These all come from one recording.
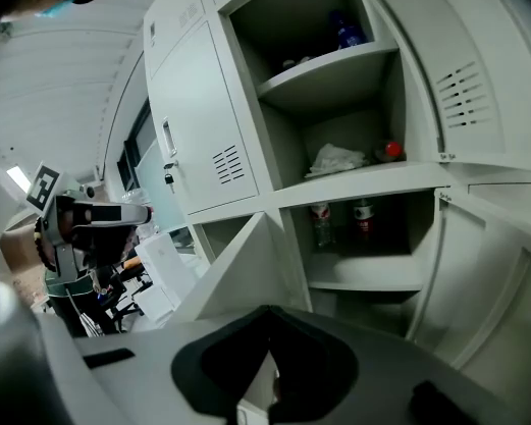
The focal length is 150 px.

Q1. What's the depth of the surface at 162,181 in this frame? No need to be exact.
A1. about 77 inches

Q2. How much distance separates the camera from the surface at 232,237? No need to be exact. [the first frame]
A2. about 22 inches

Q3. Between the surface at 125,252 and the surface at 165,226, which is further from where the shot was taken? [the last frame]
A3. the surface at 165,226

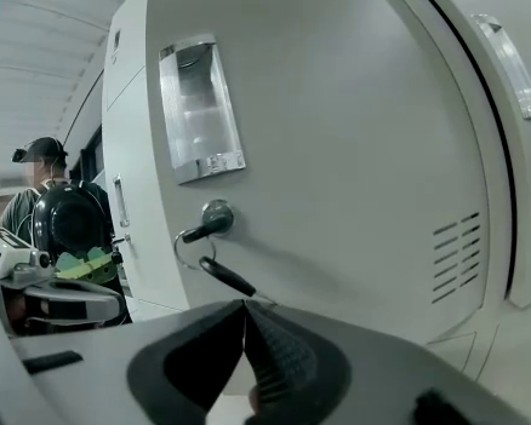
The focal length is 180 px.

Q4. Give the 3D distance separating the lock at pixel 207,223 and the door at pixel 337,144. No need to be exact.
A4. about 6 inches

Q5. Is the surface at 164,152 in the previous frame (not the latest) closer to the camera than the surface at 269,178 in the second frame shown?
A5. no

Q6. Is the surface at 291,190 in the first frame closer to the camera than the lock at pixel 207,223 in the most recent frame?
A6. no

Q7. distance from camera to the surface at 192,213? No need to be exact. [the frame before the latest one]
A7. about 16 inches

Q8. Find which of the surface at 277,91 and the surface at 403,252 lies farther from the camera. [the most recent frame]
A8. the surface at 277,91

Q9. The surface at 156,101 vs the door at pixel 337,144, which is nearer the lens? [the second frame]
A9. the door at pixel 337,144

